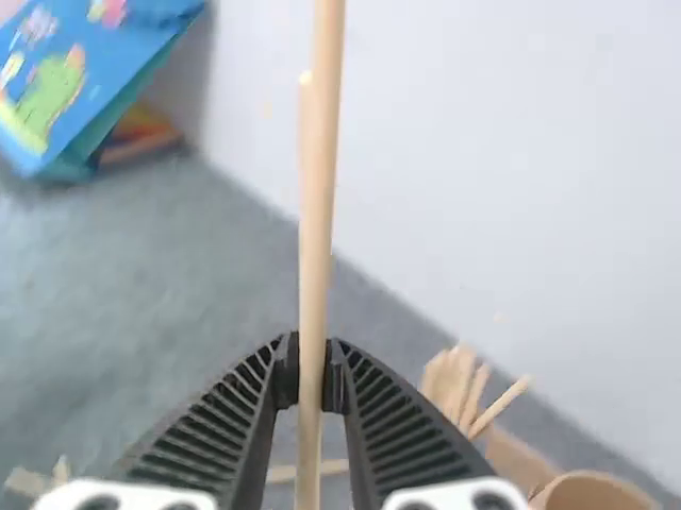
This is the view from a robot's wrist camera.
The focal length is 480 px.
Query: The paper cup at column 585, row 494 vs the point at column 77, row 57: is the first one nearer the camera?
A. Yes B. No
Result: A
